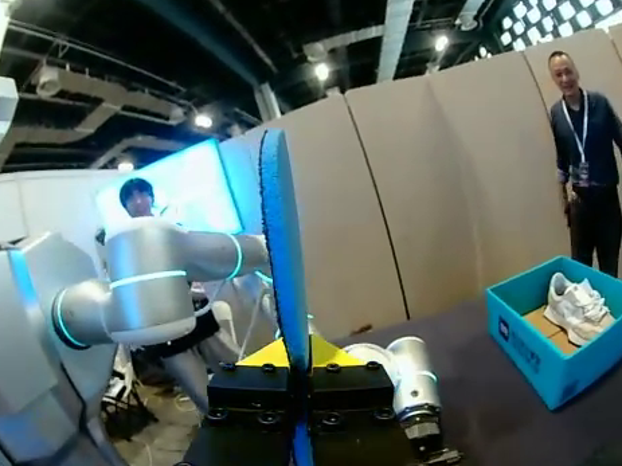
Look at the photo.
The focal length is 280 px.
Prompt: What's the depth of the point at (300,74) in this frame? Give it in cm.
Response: 511.8

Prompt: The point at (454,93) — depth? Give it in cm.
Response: 161.9

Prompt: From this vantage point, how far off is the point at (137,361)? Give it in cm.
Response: 235.3

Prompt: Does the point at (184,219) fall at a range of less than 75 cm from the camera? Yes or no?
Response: No.

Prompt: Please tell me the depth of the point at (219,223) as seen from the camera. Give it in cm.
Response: 176.5

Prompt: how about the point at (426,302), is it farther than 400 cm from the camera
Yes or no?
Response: No.

